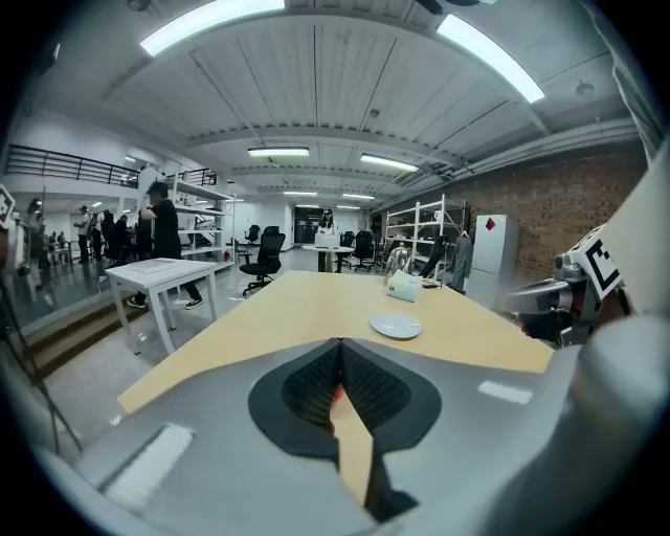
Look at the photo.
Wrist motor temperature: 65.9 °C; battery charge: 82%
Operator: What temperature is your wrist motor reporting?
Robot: 65.9 °C
Operator: Where along the depth axis is pixel [207, 227], counting from the camera?
Robot: Approx. 9.5 ft.
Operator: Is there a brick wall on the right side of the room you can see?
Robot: Yes, there is a brick wall on the right side of the room.
Operator: How far off is pixel [244, 179] from the plate @ [396, 327]?
Robot: Approx. 19.4 ft.
Operator: I'm trying to figure out if the plate @ [396, 327] or pixel [213, 227] is closer to the camera. Which?
Robot: The plate @ [396, 327].
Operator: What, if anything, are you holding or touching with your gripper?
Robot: There seems to be a small reddish-orange object at my gripper's fingertips, but I can't tell exactly what it is or whether I'm gripping it.
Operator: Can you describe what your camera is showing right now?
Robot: My wide-angle view shows my dark gripper fingers over a light wooden table with a pale plate and a tissue-like box on it, in a large room with office chairs, shelves, a white fridge-like cabinet and a few people.
